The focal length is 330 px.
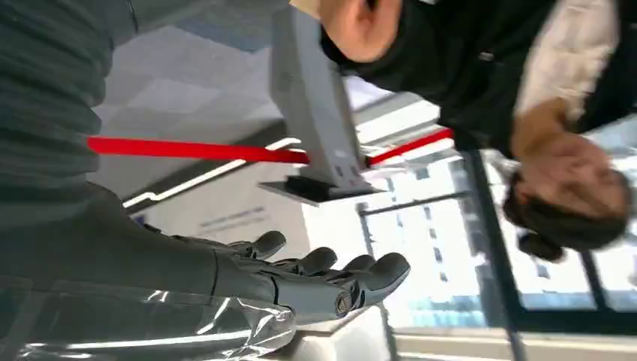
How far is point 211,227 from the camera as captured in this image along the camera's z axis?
423.7cm

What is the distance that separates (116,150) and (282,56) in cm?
78.2

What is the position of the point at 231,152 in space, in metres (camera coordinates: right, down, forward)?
(-0.277, -0.098, 1.033)

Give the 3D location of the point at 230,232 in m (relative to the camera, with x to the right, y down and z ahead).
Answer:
(-1.095, 0.614, 4.008)

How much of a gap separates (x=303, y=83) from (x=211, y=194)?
10.810 feet

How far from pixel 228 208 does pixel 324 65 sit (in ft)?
9.695

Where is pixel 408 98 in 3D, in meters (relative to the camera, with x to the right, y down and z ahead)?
(0.923, -0.870, 3.358)

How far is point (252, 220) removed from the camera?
12.340 ft

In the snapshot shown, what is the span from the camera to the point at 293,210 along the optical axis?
3.370 meters

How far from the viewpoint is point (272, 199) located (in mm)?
3550

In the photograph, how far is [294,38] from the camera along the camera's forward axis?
1.291m

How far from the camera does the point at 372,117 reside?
3648 mm

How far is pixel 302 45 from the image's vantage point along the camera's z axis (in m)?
1.315

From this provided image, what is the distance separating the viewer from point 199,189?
14.447 ft

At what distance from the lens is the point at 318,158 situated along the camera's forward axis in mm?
1243
